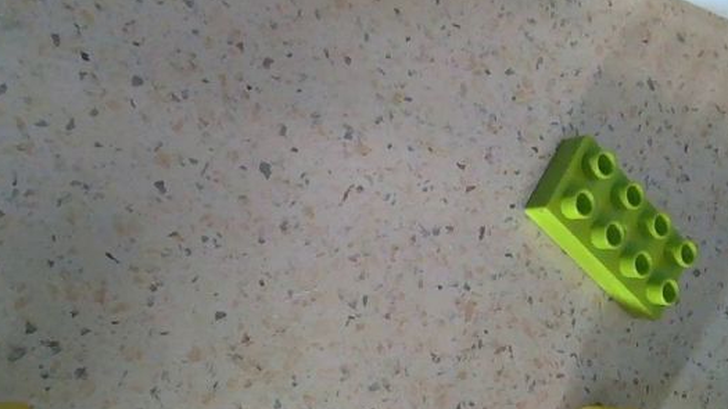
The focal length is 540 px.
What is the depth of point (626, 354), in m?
0.191
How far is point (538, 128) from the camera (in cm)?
17.9
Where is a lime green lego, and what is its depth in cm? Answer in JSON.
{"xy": [588, 207], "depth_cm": 16.8}
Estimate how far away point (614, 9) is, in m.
0.193
